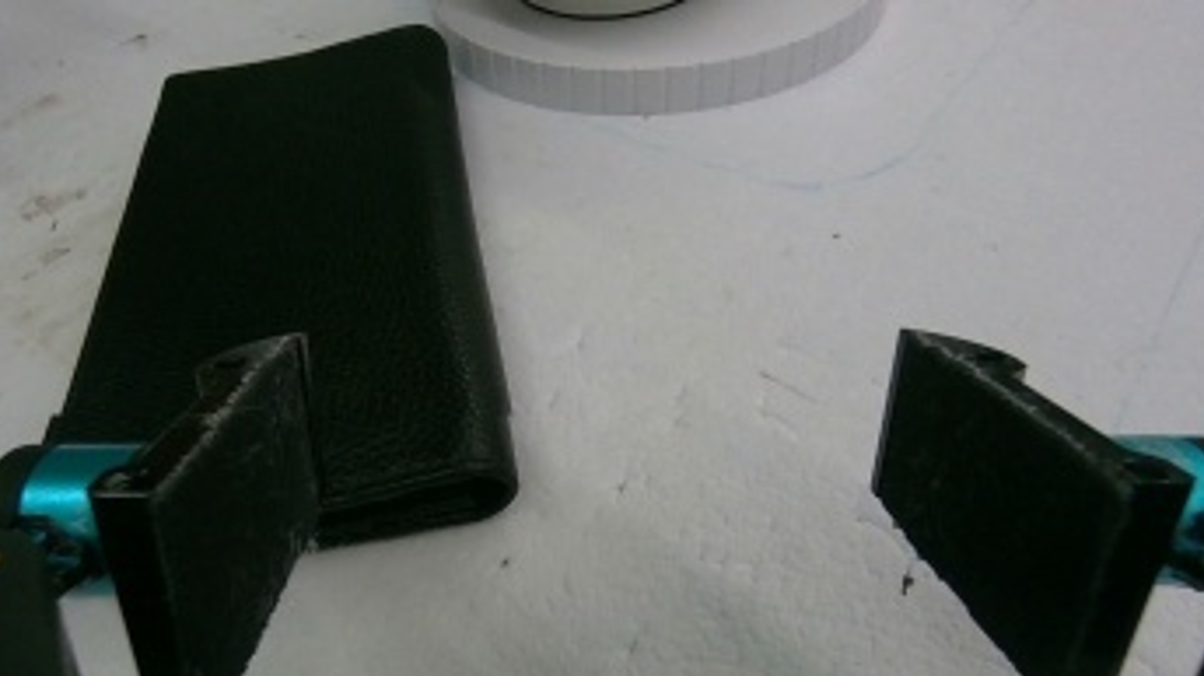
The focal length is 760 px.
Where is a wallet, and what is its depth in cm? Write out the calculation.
Location: (299, 232)
Edge pixels: (89, 337), (482, 267)
Apparent span = √((482 - 89)² + (337 - 267)²) = 399 px
Physical span ≈ 9.0 cm
Distance from the camera = focal length · physical span / apparent span = 760 · 9.0 / 399 = 17.1 cm
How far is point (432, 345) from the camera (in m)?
0.157
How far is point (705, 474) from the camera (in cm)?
15.4
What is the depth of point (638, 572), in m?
0.142
